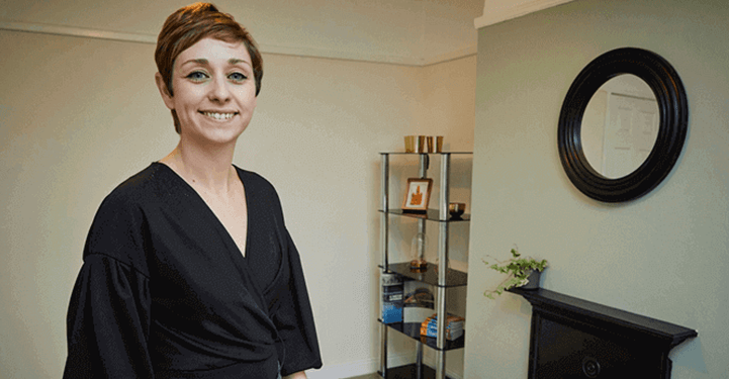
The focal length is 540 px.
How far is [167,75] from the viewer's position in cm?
104

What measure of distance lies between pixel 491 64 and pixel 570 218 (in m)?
0.88

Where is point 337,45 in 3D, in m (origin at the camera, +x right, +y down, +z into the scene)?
(-0.18, -0.95, 3.60)

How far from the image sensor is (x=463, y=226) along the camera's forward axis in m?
3.44

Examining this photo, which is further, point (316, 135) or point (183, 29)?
point (316, 135)

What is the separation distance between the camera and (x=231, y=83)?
1.04 metres

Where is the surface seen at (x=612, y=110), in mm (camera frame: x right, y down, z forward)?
(947, -301, 2076)

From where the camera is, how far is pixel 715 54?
1730 millimetres

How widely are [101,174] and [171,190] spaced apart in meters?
2.31

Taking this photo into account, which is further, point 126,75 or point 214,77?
point 126,75

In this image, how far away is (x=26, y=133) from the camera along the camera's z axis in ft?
9.48

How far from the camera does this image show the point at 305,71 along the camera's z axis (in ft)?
11.6

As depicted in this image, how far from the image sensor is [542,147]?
7.85ft

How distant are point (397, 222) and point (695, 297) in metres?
2.24

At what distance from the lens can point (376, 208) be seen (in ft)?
12.6

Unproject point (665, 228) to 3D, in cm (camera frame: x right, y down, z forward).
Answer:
(105, 14, 188)

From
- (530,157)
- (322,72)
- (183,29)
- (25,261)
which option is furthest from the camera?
(322,72)

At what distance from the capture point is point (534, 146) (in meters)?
2.44

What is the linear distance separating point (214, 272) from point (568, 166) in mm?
1668

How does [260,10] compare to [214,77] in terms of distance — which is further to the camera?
[260,10]

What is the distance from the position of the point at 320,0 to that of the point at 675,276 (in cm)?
264

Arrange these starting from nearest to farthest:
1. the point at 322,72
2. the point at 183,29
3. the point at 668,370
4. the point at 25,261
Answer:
1. the point at 183,29
2. the point at 668,370
3. the point at 25,261
4. the point at 322,72

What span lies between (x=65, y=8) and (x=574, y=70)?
2.60 meters
